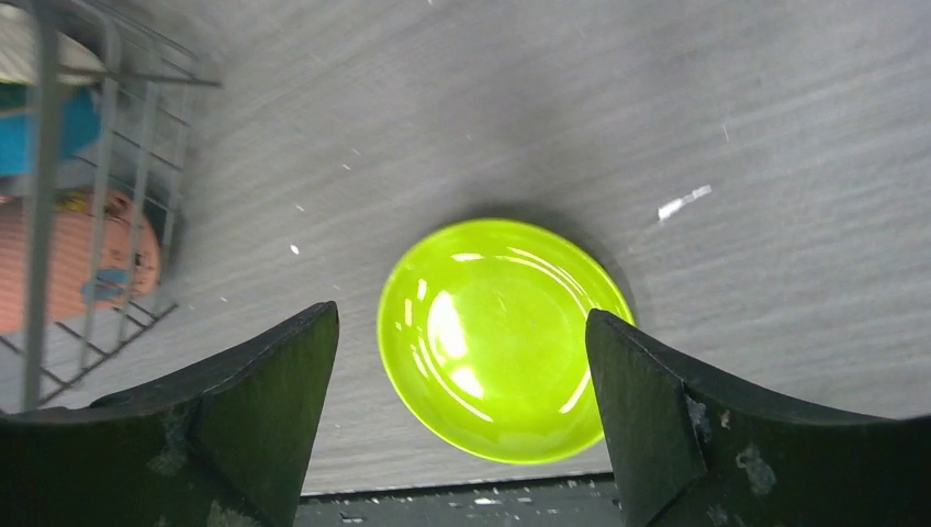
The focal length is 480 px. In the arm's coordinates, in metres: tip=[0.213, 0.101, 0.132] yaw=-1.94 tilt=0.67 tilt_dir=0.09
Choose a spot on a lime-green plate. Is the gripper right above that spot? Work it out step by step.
Lime-green plate: at (493, 291)
Where the gripper would land: (531, 242)
Offset right in the picture ≈ -0.023 m
Offset up in the picture ≈ -0.034 m
Picture right, in the arm's axes = (cos(yaw), sin(yaw)) = (cos(-1.94), sin(-1.94)) = (-0.361, -0.933)
Picture up, in the arm's axes = (-sin(yaw), cos(yaw)) = (0.933, -0.361)
Move = offset right × picture right + offset up × picture up = -0.023 × (-0.361, -0.933) + (-0.034) × (0.933, -0.361) = (-0.023, 0.034) m
Target = tip + move = (0.213, 0.101) + (-0.023, 0.034) = (0.190, 0.135) m
Distance to move = √((-0.023)² + 0.034²) = 0.041 m
Lined up (within 0.02 m)? 0.041 ≥ 0.02, so no
